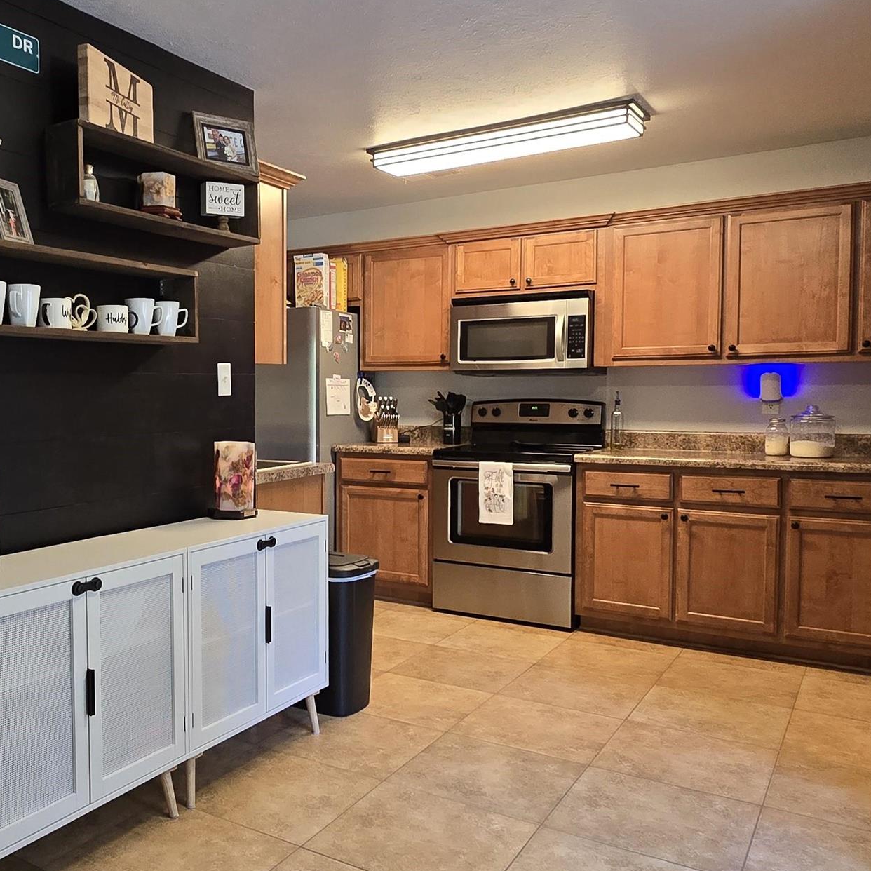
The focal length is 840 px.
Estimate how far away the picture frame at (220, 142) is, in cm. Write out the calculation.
Edge pixels: (193, 134), (256, 148)
Real size ≈ 23.5 cm
Apparent size = √((256 - 193)² + (148 - 134)²) = 65 px
Distance from the camera = focal length · real size / apparent size = 840 · 23.5 / 65 = 303.7 cm
